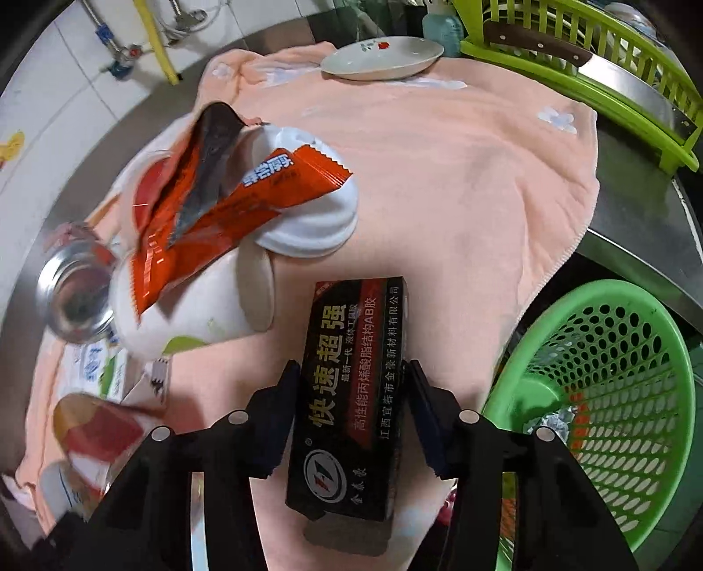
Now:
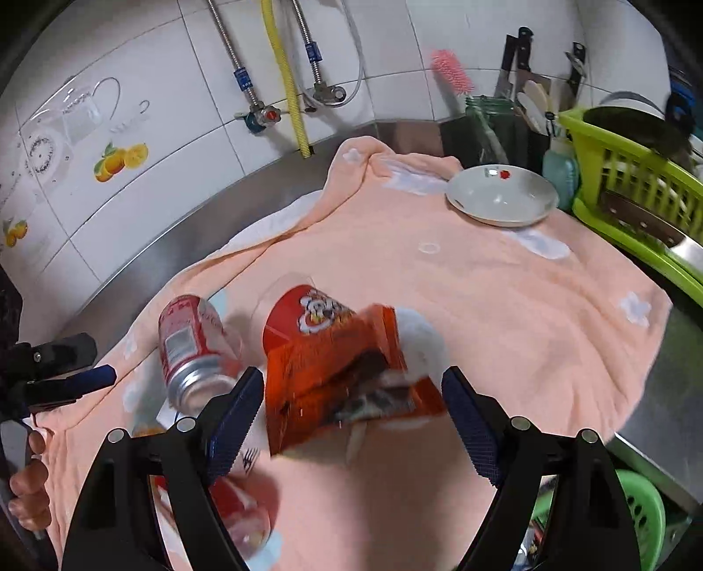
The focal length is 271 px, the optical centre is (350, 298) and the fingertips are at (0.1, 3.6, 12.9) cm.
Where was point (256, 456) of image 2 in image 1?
[168, 372]
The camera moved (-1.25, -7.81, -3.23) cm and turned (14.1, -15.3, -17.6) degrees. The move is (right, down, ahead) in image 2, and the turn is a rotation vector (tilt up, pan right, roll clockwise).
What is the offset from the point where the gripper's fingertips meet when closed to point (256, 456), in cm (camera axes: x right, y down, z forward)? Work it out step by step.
In image 1: (168, 372)
Lens distortion: too large to triangulate
Estimated depth ≈ 20.2 cm
Right of the camera ≈ -8.4 cm
Down from the camera ≈ 14.1 cm
Offset = (right, down, depth) - fingertips = (-8.4, 14.1, 20.2) - (0.1, 3.6, 12.9) = (-8.5, 10.5, 7.3) cm
Is that point where the fingertips would close? no
